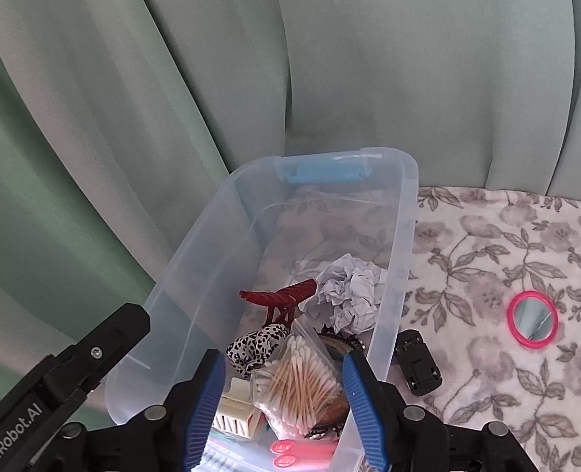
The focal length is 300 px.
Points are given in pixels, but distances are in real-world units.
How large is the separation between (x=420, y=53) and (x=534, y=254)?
0.934 feet

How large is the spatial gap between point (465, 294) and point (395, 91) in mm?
251

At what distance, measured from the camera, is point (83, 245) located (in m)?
0.29

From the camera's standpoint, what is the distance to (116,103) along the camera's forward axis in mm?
253

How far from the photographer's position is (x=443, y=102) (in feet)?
0.99

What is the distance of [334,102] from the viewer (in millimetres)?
351

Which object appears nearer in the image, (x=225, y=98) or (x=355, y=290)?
(x=355, y=290)

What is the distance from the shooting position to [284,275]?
421 millimetres

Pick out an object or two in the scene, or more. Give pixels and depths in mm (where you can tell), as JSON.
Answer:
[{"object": "clear plastic bin", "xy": [401, 247]}, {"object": "pink-rimmed mirror", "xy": [534, 320]}, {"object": "spotted scrunchie", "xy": [256, 346], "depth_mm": 275}, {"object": "black toy car", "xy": [418, 363], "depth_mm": 251}, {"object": "crumpled paper", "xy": [348, 293], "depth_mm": 293}, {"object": "cream clip", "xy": [235, 413], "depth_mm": 220}]

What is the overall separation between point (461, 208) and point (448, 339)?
0.685 feet

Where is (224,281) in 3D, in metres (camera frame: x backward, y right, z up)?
(-0.326, -0.074, -0.051)

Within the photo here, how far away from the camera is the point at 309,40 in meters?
0.28

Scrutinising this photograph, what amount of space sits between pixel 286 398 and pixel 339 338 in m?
0.10

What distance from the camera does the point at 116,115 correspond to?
26.0 cm

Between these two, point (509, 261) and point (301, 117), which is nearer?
point (509, 261)

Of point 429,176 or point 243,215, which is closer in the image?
point 243,215

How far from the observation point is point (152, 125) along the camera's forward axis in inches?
11.36

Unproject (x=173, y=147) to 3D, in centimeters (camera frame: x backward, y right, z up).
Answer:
(-31.6, -13.3, 10.6)
